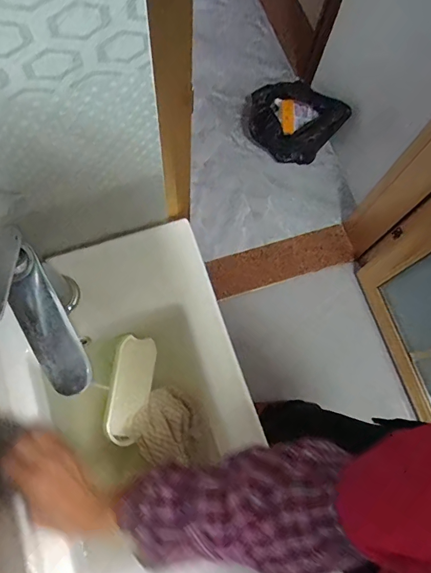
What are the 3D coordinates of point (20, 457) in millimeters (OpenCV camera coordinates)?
(-212, 185, 423)

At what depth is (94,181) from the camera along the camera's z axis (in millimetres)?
434

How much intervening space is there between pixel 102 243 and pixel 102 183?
127 millimetres

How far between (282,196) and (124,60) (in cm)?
112.7

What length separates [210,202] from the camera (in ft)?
4.26

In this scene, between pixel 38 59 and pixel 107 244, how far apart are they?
28.6cm

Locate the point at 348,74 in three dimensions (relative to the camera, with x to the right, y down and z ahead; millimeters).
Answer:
(364, -584, 1147)

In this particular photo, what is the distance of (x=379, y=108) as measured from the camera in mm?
1159

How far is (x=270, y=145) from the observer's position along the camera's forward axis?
4.640 feet

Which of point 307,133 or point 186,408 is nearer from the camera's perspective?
point 186,408

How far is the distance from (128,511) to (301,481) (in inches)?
7.27

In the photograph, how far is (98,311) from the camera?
561 mm

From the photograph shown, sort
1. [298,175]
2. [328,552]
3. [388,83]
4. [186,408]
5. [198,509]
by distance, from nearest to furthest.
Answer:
[328,552] → [198,509] → [186,408] → [388,83] → [298,175]

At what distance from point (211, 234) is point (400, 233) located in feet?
1.77

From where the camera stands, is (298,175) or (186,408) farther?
(298,175)

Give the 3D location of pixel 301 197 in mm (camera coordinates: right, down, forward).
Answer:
(286, -297, 1376)

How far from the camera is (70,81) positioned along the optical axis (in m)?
0.31

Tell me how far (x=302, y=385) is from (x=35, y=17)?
1.20 metres

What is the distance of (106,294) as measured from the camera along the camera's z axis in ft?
1.83

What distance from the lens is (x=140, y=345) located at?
0.56 m

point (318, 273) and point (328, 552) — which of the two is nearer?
point (328, 552)

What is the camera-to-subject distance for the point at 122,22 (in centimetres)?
28.1

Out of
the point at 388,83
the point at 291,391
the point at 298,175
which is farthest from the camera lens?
the point at 298,175
